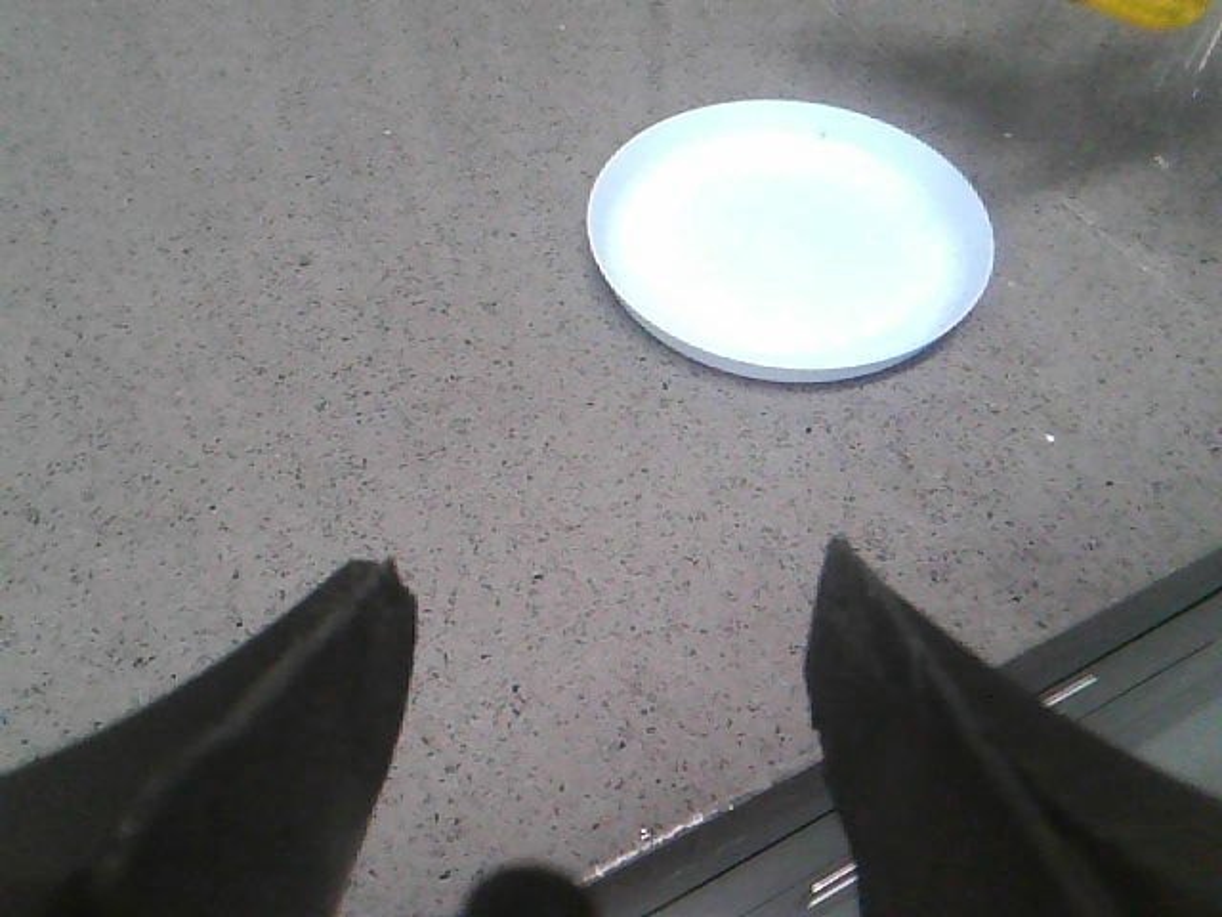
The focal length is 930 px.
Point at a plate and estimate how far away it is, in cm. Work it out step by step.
Location: (783, 239)
Edges: (590, 240), (991, 240)
Apparent size = 991 - 590 = 401 px
Real size ≈ 18.0 cm
Depth = focal length × real size / apparent size = 930 × 18.0 / 401 = 41.7 cm
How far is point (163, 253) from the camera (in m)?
0.44
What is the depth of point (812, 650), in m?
0.12
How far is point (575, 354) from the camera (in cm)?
40.3
